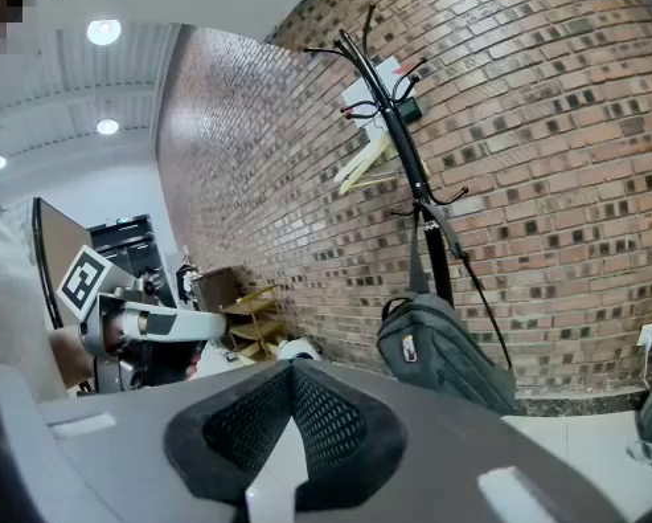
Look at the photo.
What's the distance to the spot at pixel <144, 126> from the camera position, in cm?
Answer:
352.4 cm.
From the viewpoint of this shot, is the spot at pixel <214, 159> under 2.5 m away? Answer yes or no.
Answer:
Yes.
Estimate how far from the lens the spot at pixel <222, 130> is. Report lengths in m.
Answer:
Maybe 1.566 m.
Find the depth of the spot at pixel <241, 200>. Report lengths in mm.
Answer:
About 1664 mm from the camera.
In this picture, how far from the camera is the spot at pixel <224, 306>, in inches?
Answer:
Around 74.7 in.
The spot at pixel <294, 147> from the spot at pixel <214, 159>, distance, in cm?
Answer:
128.2 cm or so.
